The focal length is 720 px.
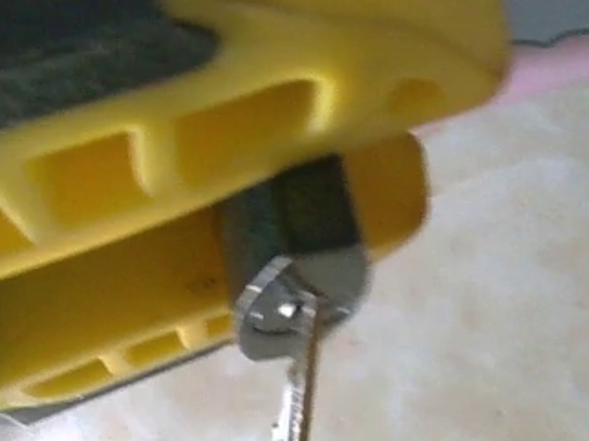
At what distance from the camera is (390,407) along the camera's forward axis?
0.541ft

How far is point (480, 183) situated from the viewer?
0.517 ft

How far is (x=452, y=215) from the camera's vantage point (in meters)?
0.16

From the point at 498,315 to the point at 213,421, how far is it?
97 millimetres

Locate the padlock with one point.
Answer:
[302,220]

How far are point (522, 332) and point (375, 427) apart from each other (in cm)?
4.3

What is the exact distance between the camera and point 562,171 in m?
0.14

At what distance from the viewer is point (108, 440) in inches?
9.64

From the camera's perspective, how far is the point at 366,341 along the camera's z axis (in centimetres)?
17.3

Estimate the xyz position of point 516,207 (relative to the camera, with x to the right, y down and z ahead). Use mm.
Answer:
(46, -2, 151)

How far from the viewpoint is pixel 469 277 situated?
0.16m

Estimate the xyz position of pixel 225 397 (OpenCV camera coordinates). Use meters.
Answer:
(-0.020, 0.052, 0.205)

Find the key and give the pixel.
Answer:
(293,408)

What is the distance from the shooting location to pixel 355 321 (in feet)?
0.58
